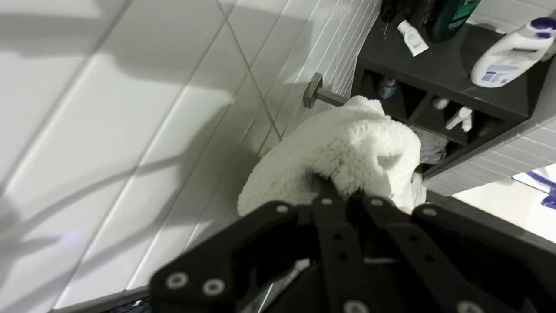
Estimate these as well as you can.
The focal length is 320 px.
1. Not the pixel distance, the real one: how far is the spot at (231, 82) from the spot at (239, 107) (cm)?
roughly 4.0 cm
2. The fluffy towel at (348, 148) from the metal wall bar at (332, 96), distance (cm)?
roughly 40.4 cm
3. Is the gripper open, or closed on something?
Closed on a white cloth
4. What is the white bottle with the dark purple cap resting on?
The bottle is on top of the dark shelf unit.
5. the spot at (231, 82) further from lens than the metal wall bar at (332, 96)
no
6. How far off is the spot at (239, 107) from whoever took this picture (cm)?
roughly 32.0 cm
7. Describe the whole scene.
A black gripper holds a fluffy white towel near a metal bar fixed to a white tiled wall. Beyond it is a dark shelf unit with bottles and a small tube on top and more items in its compartments. Shadows fall across the tiles on the left.
